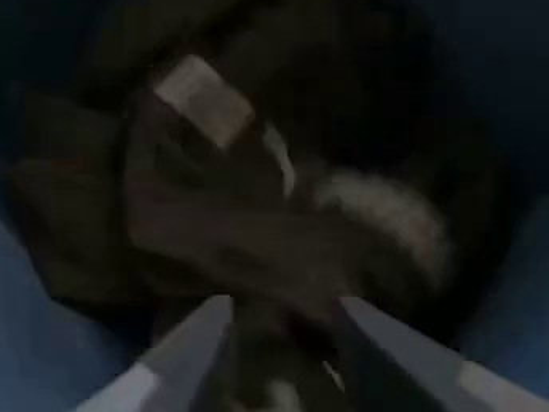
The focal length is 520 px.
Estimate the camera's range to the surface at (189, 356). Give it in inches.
2.9 inches
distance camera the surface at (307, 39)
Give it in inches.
9.7 inches
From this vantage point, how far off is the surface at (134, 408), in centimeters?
5.9 centimeters
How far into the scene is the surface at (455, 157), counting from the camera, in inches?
10.1 inches
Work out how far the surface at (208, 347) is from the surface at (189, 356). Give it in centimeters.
0.5 centimeters
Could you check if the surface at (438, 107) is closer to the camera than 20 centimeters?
no
